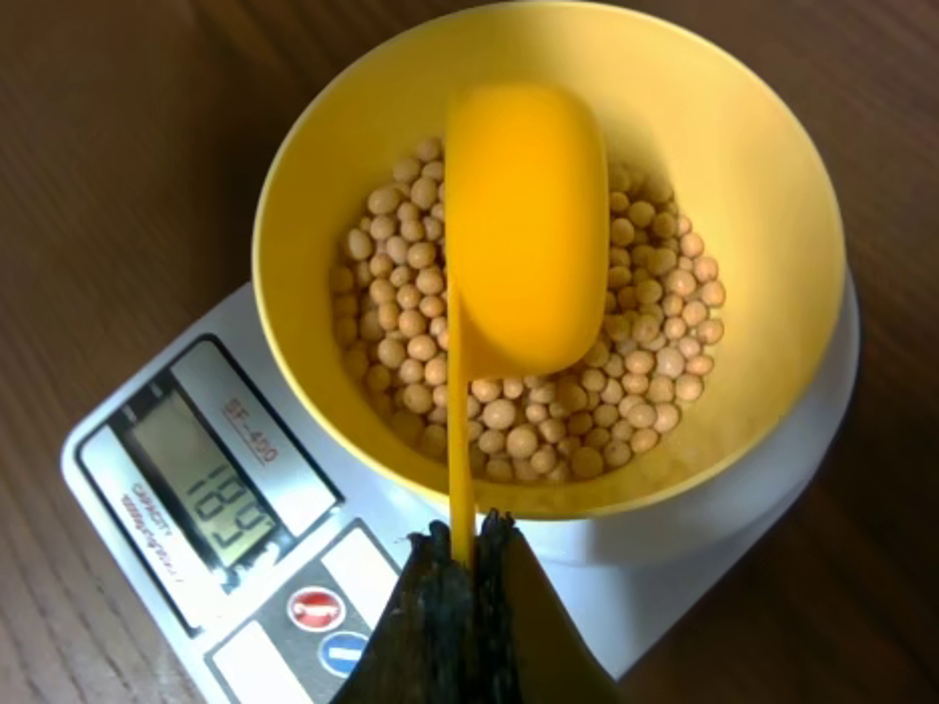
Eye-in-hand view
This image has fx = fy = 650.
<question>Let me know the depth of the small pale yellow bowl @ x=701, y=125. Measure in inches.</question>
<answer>6.0 inches</answer>
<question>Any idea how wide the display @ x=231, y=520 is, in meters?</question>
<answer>0.018 meters</answer>
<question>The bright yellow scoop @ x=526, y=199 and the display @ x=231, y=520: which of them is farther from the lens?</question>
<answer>The display</answer>
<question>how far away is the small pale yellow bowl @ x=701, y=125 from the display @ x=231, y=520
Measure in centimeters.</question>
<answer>15.9 centimeters</answer>
